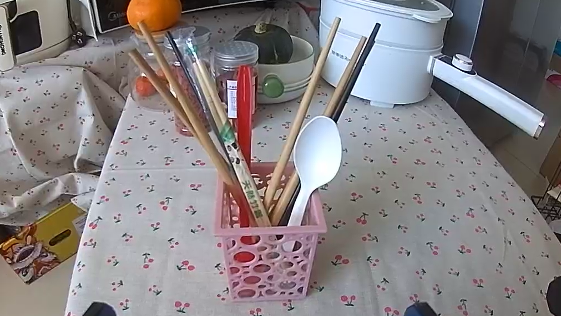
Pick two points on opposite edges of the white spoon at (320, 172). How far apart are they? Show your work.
Physical span ≈ 2.9 cm
Edges: (297, 170), (336, 174)
Span in the image = √((336 − 297)² + (174 − 170)²) = 39 px
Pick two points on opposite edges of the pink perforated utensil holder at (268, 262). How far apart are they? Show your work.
Physical span ≈ 7.0 cm
Edges: (219, 238), (315, 247)
Span in the image = √((315 − 219)² + (247 − 238)²) = 96 px
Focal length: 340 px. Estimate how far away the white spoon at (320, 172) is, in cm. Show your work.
Depth = focal length × physical span / span in the image = 340 × 2.9 / 39 = 25.3 cm
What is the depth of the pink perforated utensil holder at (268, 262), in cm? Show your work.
Depth = focal length × physical span / span in the image = 340 × 7.0 / 96 = 24.8 cm
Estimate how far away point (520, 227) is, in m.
0.345
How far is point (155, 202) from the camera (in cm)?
37.7
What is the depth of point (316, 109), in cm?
51.6
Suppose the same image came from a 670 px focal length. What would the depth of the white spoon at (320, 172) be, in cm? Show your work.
Depth = focal length × physical span / span in the image = 670 × 2.9 / 39 = 49.8 cm
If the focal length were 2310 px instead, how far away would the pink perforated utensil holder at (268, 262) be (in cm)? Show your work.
Depth = focal length × physical span / span in the image = 2310 × 7.0 / 96 = 168.4 cm
